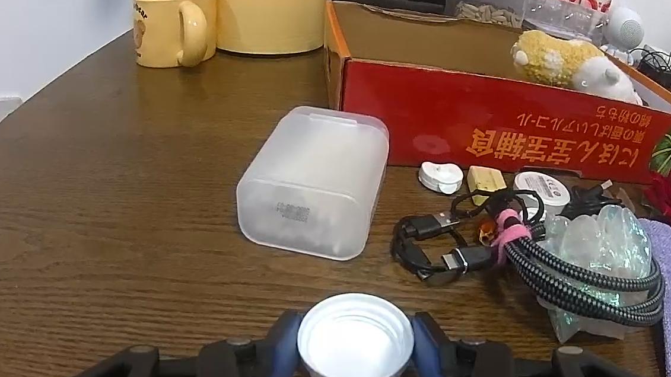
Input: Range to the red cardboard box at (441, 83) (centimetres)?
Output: ~25.7 centimetres
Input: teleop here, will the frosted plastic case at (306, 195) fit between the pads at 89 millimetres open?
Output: yep
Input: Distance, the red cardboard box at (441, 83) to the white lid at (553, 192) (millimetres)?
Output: ~103 millimetres
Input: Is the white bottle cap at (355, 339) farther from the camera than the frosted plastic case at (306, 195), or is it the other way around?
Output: the frosted plastic case
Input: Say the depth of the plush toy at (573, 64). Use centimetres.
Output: ~37.6 centimetres
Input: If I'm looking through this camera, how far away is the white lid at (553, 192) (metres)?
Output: ~0.272 metres
